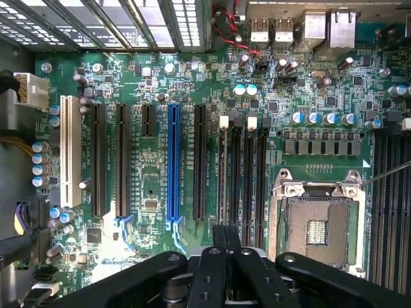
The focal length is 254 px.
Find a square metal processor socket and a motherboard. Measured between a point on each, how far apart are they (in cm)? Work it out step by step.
Square metal processor socket: pixel (314, 225), depth ≈ 20.2 cm
Motherboard: pixel (151, 161), depth ≈ 20.5 cm
Offset in the image plane ≈ 14.1 cm
Depth offset = 20.5 - 20.2 = 0.3 cm
Distance = √(offset in the image plane² + depth offset²) = √(14.1² + 0.3²) = 14.1 cm
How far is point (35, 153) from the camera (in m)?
0.203
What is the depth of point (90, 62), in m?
0.203
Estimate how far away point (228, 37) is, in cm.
19.3
